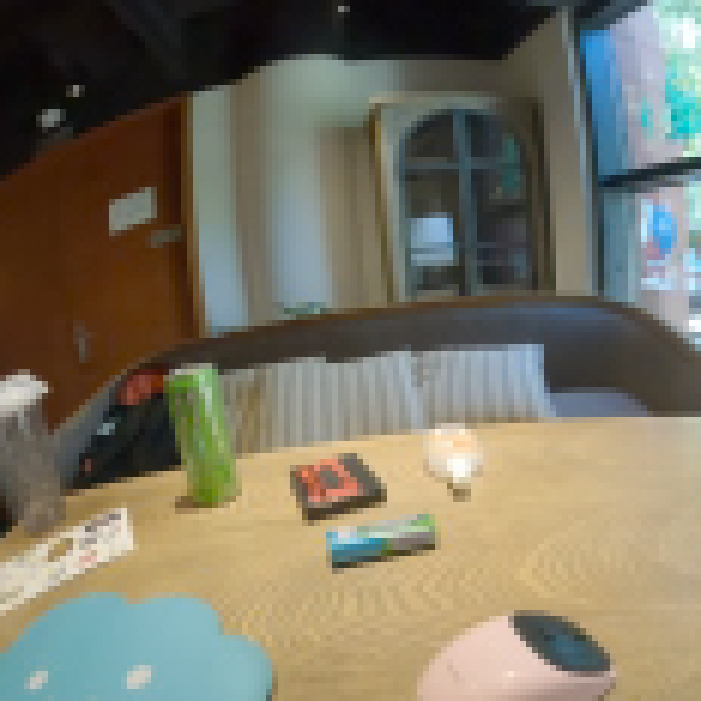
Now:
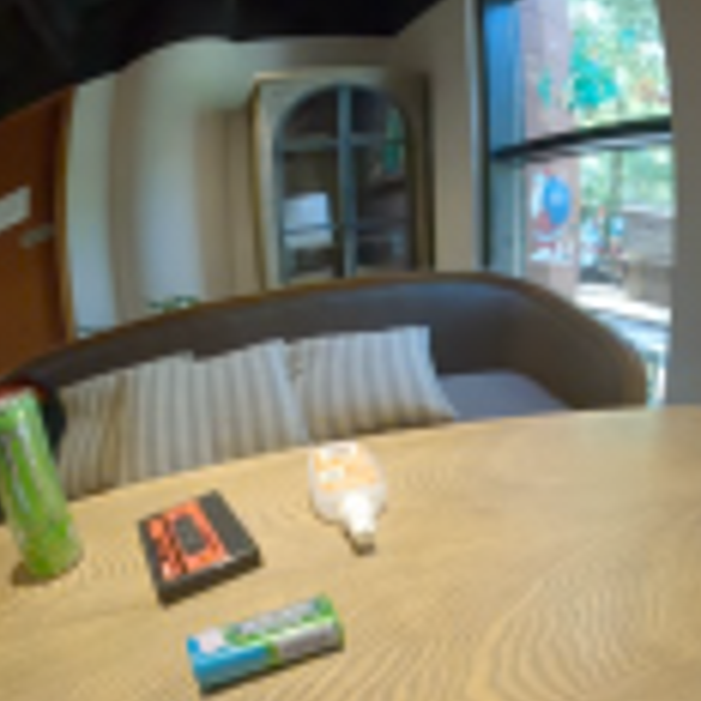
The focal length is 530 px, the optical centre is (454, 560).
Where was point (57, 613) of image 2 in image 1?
[219, 525]
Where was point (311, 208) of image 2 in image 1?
[435, 228]
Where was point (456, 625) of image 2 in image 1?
[517, 541]
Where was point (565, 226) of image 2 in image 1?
[670, 254]
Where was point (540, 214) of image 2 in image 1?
[649, 242]
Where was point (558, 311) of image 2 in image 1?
[658, 334]
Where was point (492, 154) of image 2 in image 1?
[602, 181]
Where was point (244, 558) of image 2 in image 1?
[373, 493]
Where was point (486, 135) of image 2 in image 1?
[595, 163]
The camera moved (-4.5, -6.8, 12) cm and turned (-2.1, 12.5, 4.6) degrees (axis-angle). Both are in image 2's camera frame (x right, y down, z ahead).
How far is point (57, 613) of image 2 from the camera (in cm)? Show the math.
Match in image 1: (219, 525)
Lens distortion: too large to triangulate
Depth by eye ≈ 30.6 cm
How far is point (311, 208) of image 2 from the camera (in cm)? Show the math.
Match in image 1: (435, 228)
Lens distortion: too large to triangulate
Depth by eye ≈ 192.6 cm
